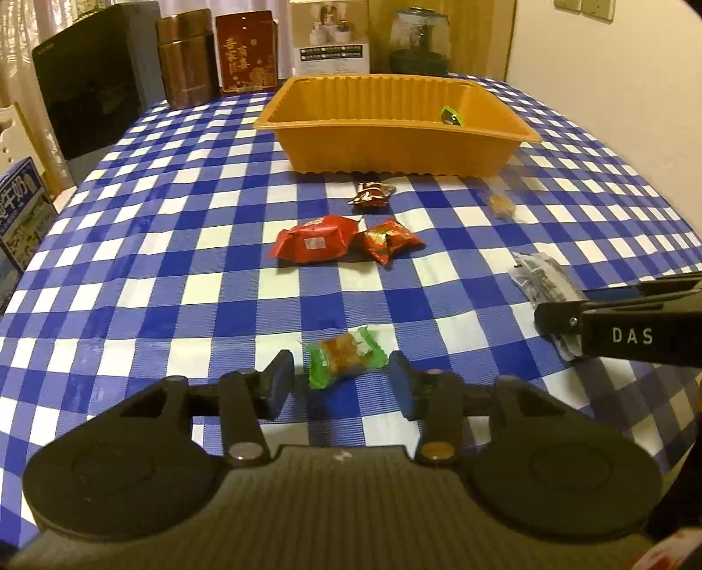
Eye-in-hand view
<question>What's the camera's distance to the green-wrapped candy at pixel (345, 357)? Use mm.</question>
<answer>162 mm</answer>
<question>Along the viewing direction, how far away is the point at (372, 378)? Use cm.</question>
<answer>17 cm</answer>
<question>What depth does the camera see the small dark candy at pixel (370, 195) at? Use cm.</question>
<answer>27 cm</answer>
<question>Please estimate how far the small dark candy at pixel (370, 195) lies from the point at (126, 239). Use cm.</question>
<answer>23 cm</answer>
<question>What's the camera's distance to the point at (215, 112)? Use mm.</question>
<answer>471 mm</answer>
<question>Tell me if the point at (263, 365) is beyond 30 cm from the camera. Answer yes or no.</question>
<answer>no</answer>
